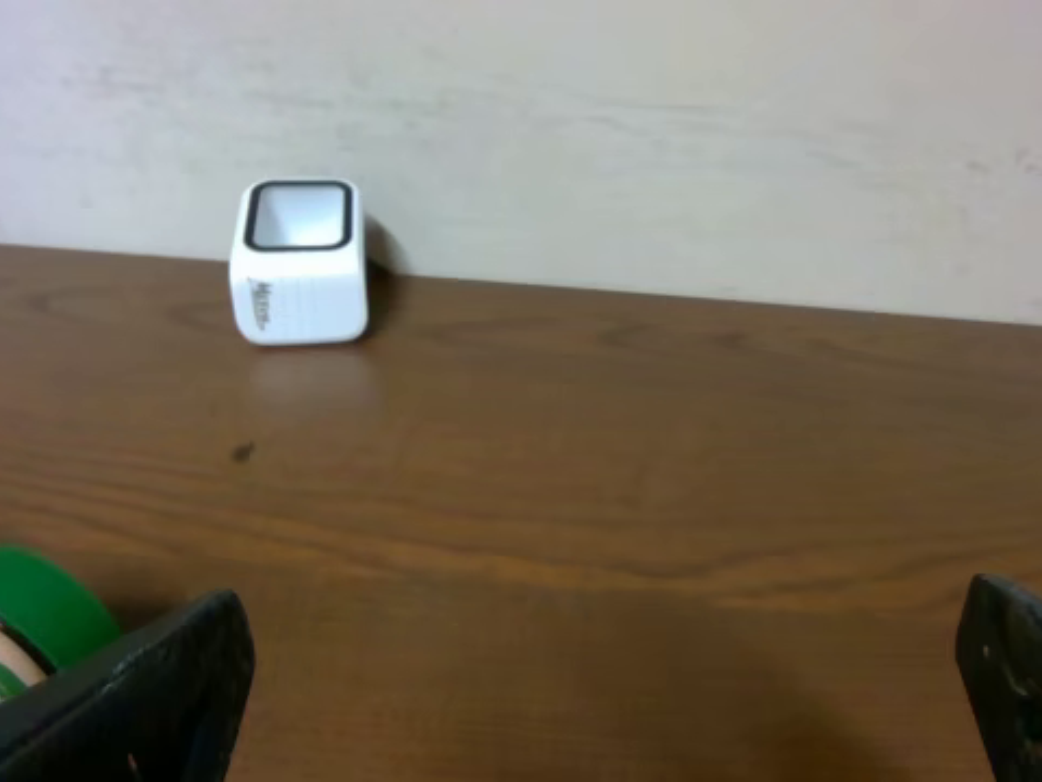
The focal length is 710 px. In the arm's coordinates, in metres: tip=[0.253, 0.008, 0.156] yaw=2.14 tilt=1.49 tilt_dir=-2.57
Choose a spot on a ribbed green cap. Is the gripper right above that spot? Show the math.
Ribbed green cap: at (5, 578)
Spot straight below the gripper: below the picture
Offset right in the picture ≈ -0.184 m
Offset up in the picture ≈ 0.098 m
Picture right, in the arm's axes = (cos(yaw), sin(yaw)) = (cos(2.14), sin(2.14)) = (-0.539, 0.842)
Picture up, in the arm's axes = (-sin(yaw), cos(yaw)) = (-0.842, -0.539)
Move = offset right × picture right + offset up × picture up = -0.184 × (-0.539, 0.842) + 0.098 × (-0.842, -0.539) = (0.017, -0.208) m
Goal = tip + move = (0.253, 0.008) + (0.017, -0.208) = (0.270, -0.200) m
Length of the move = √(0.017² + (-0.208)²) = 0.209 m
Lined up (within 0.02 m)? 0.209 ≥ 0.02, so no
